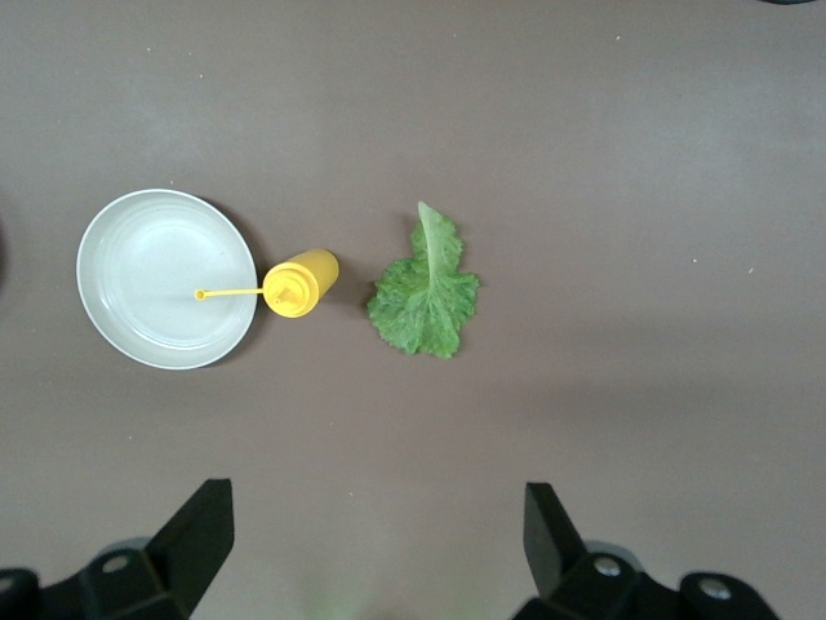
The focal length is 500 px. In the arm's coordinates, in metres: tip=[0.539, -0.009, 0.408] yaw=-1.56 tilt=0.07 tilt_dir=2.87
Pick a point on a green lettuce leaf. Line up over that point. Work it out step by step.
Green lettuce leaf: pixel (420, 309)
Spot straight below the gripper: (409, 301)
Gap right in the image ~ 0.011 m
Gap up in the image ~ -0.009 m
Image right, in the arm's axes = (cos(yaw), sin(yaw)) = (cos(-1.56), sin(-1.56)) = (0.011, -1.000)
Image up, in the arm's axes = (-sin(yaw), cos(yaw)) = (1.000, 0.011)
Move = gap right * image right + gap up * image up = 0.011 * (0.011, -1.000) + (-0.009) * (1.000, 0.011) = (-0.009, -0.011) m
Target = tip + move = (0.539, -0.009) + (-0.009, -0.011) = (0.530, -0.020) m
Distance to move = sqrt((-0.009)**2 + (-0.011)**2) = 0.014 m
Lined up already (within 0.02 m)? 0.014 < 0.02, so yes
